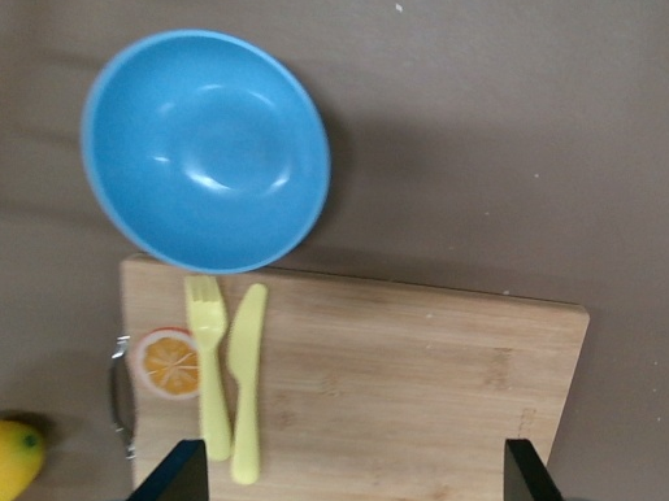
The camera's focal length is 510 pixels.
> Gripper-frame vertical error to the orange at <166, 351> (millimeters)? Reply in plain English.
The gripper's vertical error to the orange at <166, 351>, expressed in its own frame, is 20 millimeters down.
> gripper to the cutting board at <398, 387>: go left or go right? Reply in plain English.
To center on the cutting board at <398, 387>, the arm must translate right.
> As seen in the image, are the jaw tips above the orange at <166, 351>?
No.
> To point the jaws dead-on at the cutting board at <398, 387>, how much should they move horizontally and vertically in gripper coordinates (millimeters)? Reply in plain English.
The alignment correction needed for the cutting board at <398, 387> in the gripper's frame is 17 millimeters to the right and 52 millimeters down.
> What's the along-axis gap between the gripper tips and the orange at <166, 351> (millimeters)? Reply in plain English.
Along the gripper's pointing direction, the orange at <166, 351> lies ahead of the fingertips by 195 millimeters.
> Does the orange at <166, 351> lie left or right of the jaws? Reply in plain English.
Aligning the TCP with the orange at <166, 351> requires a shift to the left.
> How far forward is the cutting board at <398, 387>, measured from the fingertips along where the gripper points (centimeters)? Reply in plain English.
Counting only the direction the gripper points, the cutting board at <398, 387> is ahead of the jaw tips by 20.9 centimeters.
